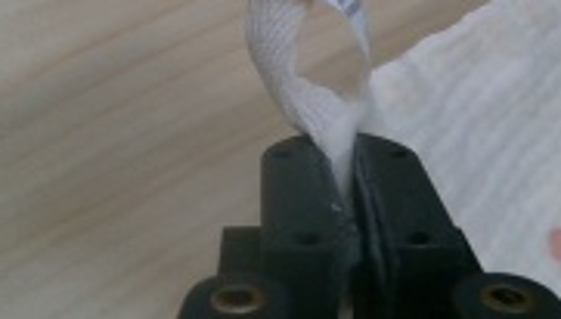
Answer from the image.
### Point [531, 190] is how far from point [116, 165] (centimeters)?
11.3

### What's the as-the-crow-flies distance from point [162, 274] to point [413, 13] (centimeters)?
13.5

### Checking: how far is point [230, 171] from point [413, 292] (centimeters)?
9.9

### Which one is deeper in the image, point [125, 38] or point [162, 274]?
point [125, 38]

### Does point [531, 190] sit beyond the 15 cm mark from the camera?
yes

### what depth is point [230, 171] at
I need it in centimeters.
17.1

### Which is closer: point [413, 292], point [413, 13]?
point [413, 292]

